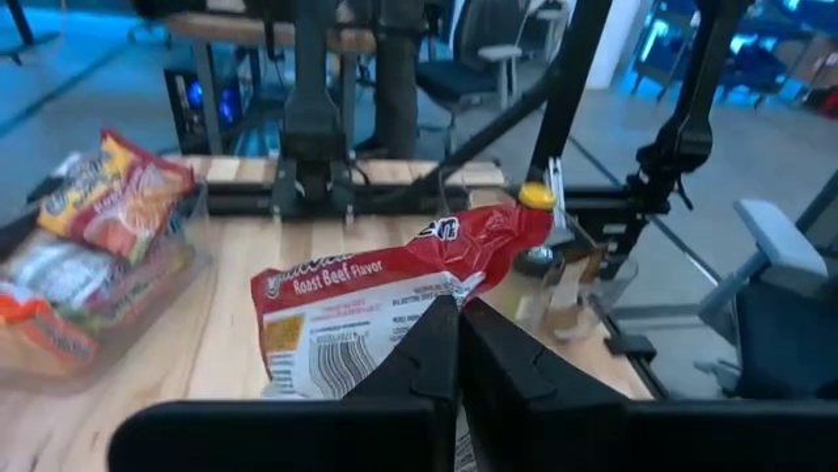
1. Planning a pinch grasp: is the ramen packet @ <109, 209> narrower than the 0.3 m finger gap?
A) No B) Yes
B) Yes
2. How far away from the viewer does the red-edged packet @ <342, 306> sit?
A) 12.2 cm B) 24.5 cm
A) 12.2 cm
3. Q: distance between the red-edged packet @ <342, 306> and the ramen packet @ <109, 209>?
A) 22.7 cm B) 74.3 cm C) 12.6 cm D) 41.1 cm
D) 41.1 cm
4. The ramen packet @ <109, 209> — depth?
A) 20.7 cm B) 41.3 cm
B) 41.3 cm
